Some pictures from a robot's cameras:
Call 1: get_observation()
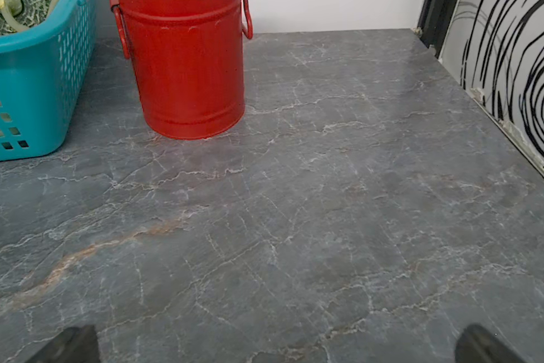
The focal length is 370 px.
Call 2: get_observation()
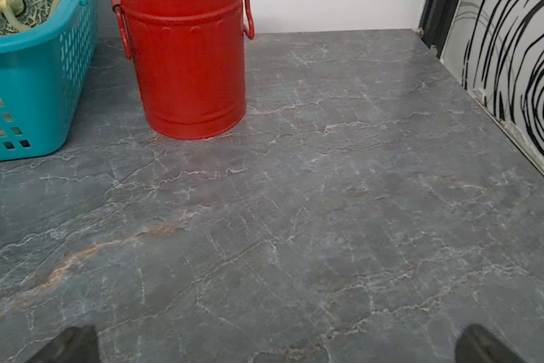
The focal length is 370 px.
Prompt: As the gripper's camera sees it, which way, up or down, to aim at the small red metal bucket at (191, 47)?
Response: I'd say up.

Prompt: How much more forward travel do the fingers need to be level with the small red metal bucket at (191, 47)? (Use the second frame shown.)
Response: I'd say 20.0 cm.

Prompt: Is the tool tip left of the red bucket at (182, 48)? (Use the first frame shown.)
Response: nope

